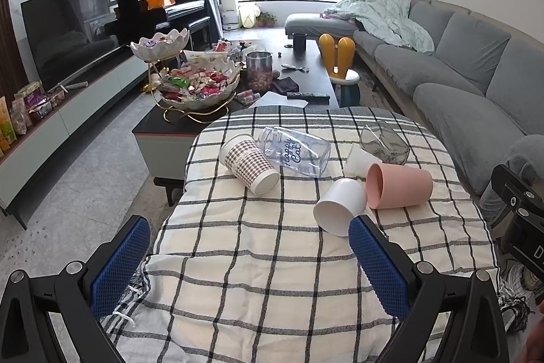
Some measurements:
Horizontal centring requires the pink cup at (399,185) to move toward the left.
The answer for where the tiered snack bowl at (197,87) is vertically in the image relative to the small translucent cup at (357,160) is up.
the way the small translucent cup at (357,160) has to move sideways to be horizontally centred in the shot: left.
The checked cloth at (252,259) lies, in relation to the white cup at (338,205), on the left side of it in the image.
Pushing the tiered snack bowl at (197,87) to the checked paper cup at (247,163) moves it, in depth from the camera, closer
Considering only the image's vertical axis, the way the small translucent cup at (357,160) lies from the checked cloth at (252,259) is up.
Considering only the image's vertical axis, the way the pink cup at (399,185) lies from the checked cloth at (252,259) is up.
